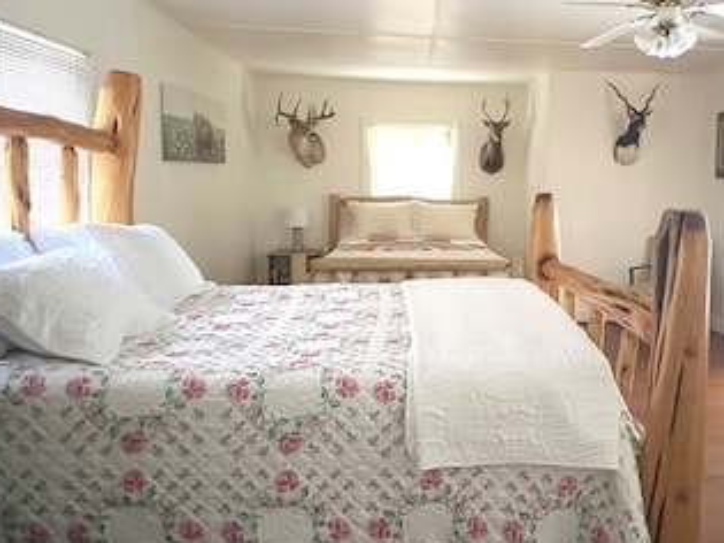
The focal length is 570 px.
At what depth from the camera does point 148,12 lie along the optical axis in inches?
134

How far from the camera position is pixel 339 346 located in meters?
1.75

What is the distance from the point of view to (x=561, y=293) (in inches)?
97.2

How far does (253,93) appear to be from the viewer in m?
5.59

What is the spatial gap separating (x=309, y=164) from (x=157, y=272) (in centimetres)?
348

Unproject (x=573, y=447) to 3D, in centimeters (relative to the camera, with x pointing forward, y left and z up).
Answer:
(136, -53, -43)

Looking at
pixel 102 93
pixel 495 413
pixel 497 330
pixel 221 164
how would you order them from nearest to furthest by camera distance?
pixel 495 413
pixel 497 330
pixel 102 93
pixel 221 164

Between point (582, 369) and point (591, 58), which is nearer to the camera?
point (582, 369)

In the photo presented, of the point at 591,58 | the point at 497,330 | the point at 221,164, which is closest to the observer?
the point at 497,330

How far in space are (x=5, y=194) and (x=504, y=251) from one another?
4.28 metres

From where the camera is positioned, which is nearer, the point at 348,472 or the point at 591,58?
the point at 348,472

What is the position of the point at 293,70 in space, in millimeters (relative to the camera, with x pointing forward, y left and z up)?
(5265, 554, 1848)

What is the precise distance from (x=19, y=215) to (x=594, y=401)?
2.06 metres

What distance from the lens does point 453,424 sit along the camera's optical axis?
4.62 ft

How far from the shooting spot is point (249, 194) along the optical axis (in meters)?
5.63

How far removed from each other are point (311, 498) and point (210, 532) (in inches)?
10.0

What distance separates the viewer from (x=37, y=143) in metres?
2.64

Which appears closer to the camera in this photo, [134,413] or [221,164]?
[134,413]

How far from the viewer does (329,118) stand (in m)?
5.69

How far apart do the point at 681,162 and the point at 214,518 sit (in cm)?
460

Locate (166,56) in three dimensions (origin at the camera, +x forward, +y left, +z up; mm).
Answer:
(3669, 1112, 1320)

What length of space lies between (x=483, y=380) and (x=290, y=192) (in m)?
4.68

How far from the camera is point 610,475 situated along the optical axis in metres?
1.37
